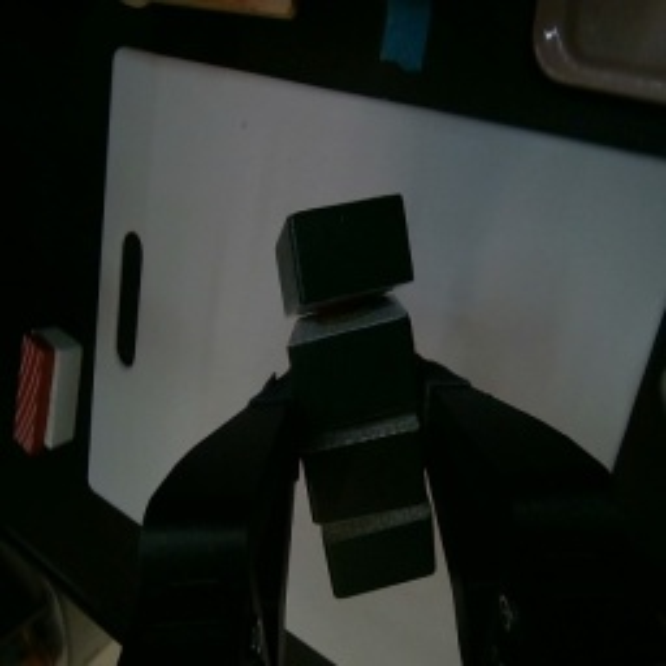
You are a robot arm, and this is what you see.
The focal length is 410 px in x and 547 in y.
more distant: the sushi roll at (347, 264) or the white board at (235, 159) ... white board
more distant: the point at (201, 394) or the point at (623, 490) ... point at (201, 394)
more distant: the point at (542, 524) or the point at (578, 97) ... point at (578, 97)
